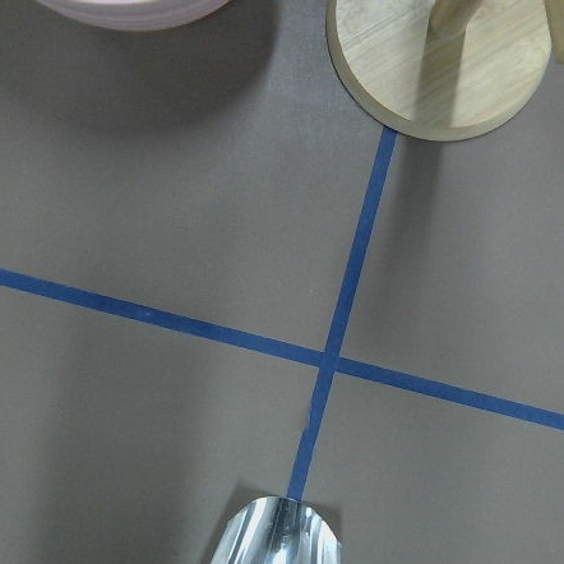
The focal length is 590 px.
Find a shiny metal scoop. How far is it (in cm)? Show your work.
Location: (277, 555)
Endpoints: (215, 554), (340, 554)
Size in pixels = 340 - 215 = 125 px
True size ≈ 7.6 cm
Depth = focal length × true size / size in pixels = 590 × 7.6 / 125 = 35.9 cm
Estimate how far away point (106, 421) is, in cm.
36.5
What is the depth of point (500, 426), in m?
0.39
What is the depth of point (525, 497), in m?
0.38
